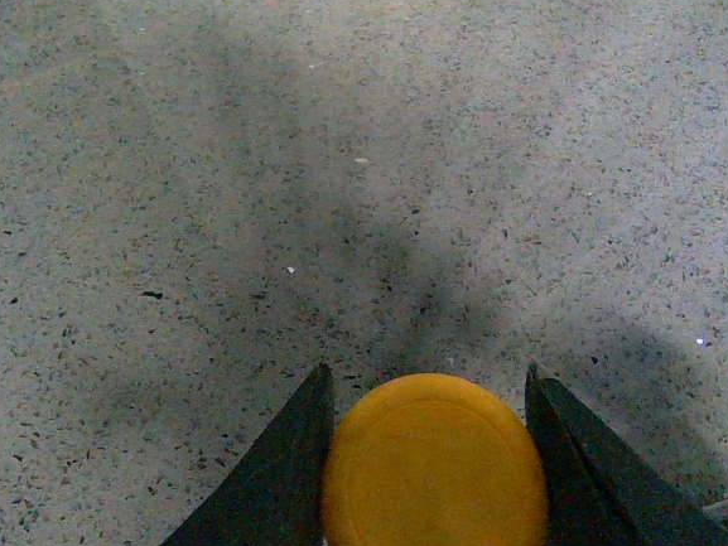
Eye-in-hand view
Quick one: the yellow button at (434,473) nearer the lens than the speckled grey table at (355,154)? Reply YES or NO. YES
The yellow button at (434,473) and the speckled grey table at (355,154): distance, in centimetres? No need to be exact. approx. 15cm
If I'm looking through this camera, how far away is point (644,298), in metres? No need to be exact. approx. 0.18m
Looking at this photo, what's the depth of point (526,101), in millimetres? approx. 230mm
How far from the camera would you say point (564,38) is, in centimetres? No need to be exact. approx. 25cm
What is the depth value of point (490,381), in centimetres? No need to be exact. approx. 17cm
